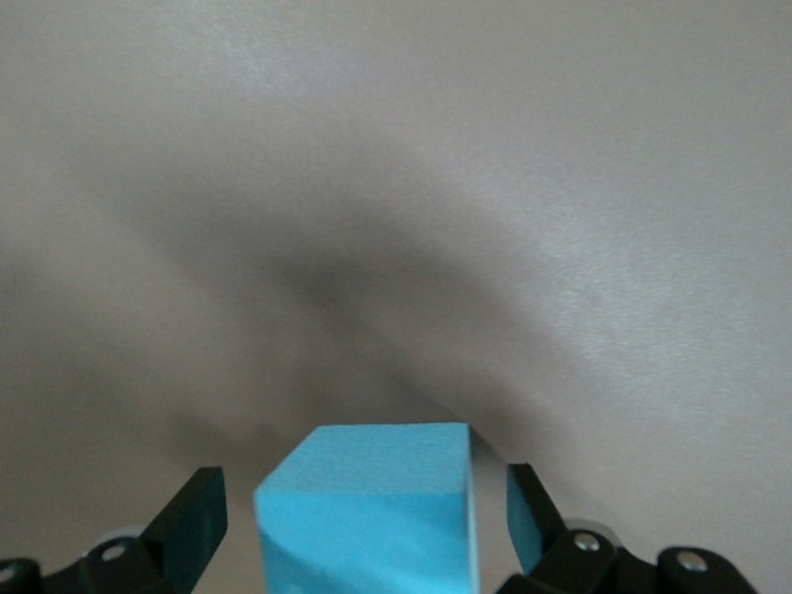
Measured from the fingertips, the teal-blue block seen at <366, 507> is 2 inches away.
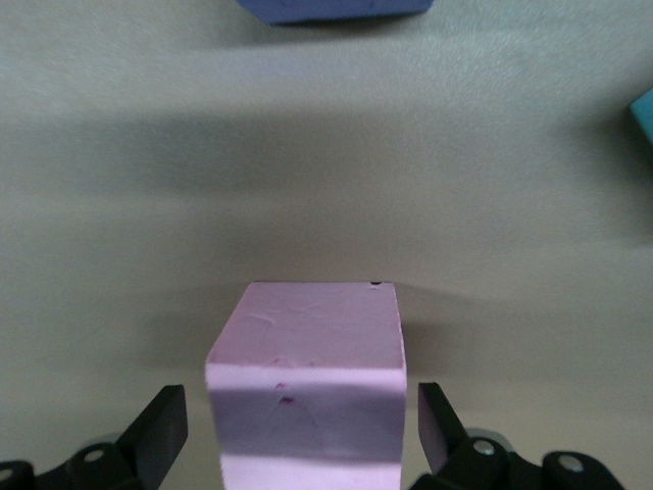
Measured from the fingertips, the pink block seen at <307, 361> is 2 inches away.
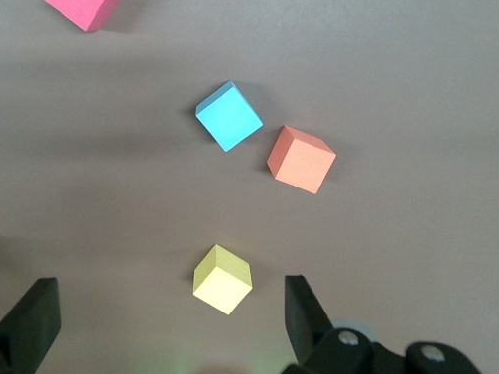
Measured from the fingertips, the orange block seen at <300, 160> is 14 inches away.
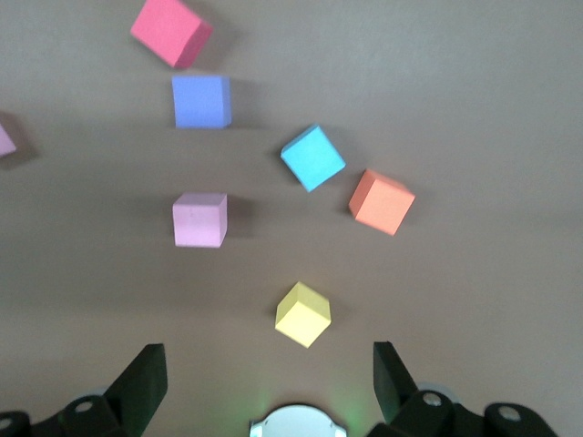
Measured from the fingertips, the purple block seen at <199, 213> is 13 inches away.
